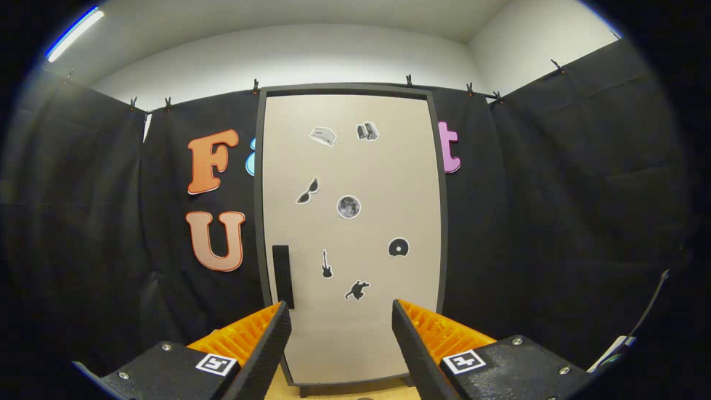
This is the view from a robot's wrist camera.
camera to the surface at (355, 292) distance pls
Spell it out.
four hundred four millimetres

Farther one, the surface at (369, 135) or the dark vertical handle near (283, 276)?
the surface at (369, 135)

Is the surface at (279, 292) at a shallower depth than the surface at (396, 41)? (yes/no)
yes

